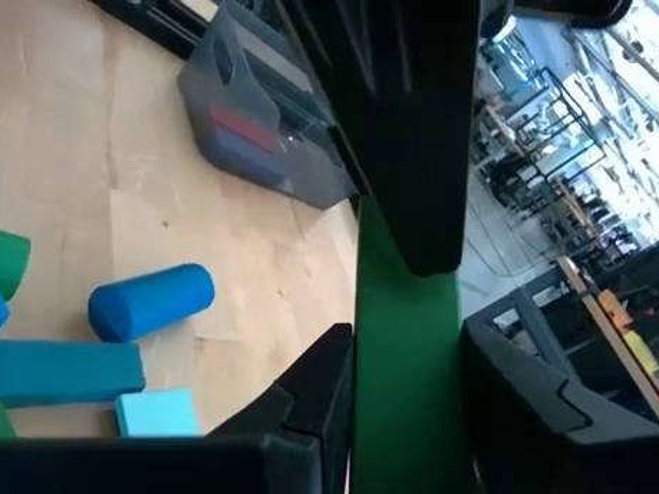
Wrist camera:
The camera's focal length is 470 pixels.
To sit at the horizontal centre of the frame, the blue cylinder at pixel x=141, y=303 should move right.
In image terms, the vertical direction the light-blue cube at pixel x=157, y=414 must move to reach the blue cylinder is up.
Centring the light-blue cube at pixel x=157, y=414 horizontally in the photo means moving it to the right.
